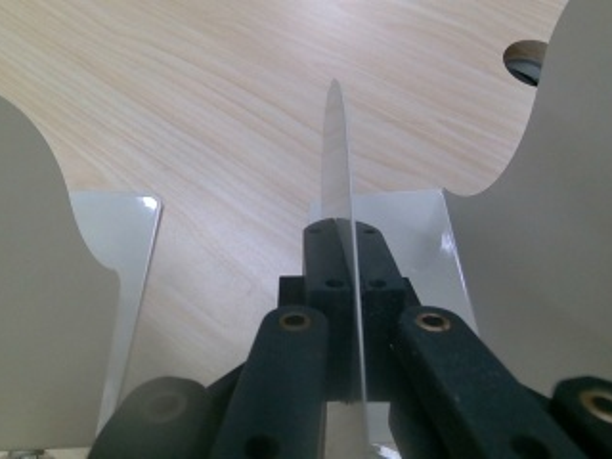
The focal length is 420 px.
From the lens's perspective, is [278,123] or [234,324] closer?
[234,324]

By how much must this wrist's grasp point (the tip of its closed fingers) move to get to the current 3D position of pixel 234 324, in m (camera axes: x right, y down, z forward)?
(-0.046, 0.044, 0.109)

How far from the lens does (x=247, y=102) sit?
29.0 centimetres

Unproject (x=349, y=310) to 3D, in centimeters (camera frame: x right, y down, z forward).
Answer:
(0.8, 1.6, 8.2)

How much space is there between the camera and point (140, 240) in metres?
0.244

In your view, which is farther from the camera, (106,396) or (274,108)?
(274,108)

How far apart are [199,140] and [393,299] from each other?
0.224 meters

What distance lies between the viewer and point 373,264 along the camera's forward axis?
91mm

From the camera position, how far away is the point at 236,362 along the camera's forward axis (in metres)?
0.213

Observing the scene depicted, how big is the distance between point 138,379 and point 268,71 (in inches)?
8.70

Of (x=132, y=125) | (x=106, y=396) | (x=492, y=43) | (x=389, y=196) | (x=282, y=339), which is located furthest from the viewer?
(x=492, y=43)

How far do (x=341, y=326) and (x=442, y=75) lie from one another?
0.271 meters

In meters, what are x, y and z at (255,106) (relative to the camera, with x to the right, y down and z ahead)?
(-0.035, -0.086, 0.289)

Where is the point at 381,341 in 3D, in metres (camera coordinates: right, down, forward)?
(0.015, 0.022, 0.082)

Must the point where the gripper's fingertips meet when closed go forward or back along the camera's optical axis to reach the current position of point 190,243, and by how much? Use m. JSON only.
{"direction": "forward", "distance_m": 0.130}

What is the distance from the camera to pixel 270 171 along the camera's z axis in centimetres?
26.5

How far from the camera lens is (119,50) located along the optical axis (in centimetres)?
31.3

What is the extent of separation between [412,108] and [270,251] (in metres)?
0.143

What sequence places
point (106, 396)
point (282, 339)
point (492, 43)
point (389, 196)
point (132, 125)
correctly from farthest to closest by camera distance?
point (492, 43) > point (132, 125) > point (389, 196) > point (106, 396) > point (282, 339)

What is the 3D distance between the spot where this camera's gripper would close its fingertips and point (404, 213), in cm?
15.1

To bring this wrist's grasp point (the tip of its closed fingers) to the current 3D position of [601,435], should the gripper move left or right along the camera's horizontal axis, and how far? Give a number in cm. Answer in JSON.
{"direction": "right", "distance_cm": 2.9}

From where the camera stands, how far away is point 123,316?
0.223 m

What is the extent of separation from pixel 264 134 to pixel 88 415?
18.9cm

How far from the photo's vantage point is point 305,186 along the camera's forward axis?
0.260m

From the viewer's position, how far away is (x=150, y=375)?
210 mm

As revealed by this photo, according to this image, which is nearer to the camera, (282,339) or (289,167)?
(282,339)

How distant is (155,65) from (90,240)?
0.143 m
